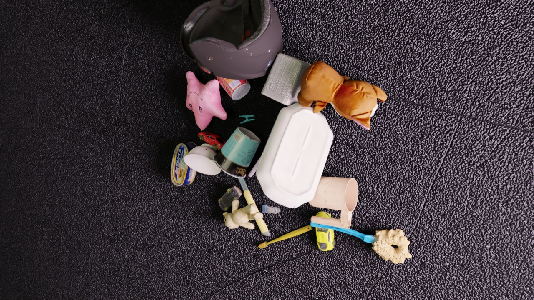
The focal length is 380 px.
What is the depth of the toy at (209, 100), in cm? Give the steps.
Edges: (189, 71), (203, 130)
True size ≈ 18.5 cm
Apparent size = √((203 - 189)² + (130 - 71)²) = 61 px
Depth = focal length × true size / apparent size = 380 × 18.5 / 61 = 115.2 cm
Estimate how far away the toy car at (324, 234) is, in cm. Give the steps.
Edges: (322, 211), (326, 251)
True size ≈ 10.7 cm
Apparent size = √((326 - 322)² + (251 - 211)²) = 40 px
Depth = focal length × true size / apparent size = 380 × 10.7 / 40 = 101.6 cm
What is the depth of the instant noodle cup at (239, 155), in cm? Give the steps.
Edges: (248, 129), (225, 173)
True size ≈ 14.2 cm
Apparent size = √((248 - 225)² + (173 - 129)²) = 50 px
Depth = focal length × true size / apparent size = 380 × 14.2 / 50 = 107.9 cm
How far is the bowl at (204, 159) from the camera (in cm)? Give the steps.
Edges: (183, 158), (220, 170)
True size ≈ 12.1 cm
Apparent size = √((220 - 183)² + (170 - 158)²) = 39 px
Depth = focal length × true size / apparent size = 380 × 12.1 / 39 = 117.9 cm
